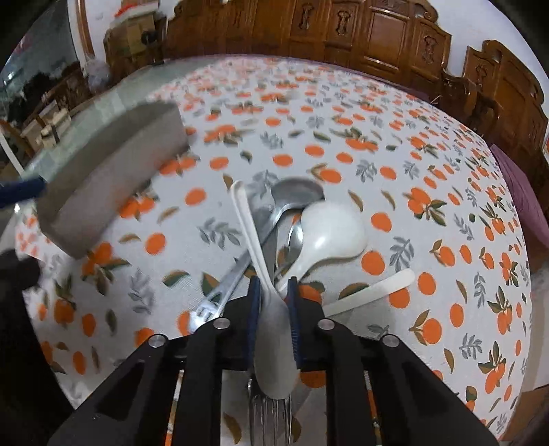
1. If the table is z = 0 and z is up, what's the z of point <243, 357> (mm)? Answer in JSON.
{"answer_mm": 64}
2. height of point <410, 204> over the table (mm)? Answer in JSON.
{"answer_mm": 0}
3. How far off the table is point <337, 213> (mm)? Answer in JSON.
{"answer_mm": 19}
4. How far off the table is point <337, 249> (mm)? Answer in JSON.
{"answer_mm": 16}
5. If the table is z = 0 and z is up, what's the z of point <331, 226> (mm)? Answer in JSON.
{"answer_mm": 19}
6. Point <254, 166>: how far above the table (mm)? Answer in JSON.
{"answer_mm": 0}
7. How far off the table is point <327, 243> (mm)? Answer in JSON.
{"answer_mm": 18}
